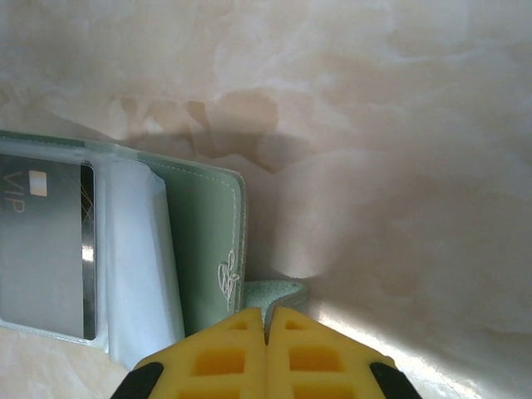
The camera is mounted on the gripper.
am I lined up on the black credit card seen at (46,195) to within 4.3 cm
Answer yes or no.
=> no
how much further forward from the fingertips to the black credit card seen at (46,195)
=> 6.1 cm
